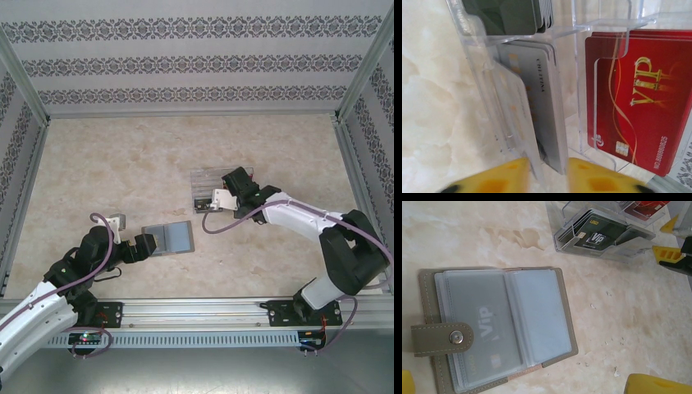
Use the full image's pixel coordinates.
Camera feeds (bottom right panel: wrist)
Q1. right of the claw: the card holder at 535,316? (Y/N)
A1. Y

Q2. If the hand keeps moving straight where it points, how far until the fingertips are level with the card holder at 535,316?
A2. The remaining forward travel before the fingers are even with the card holder at 535,316 is 11.9cm.

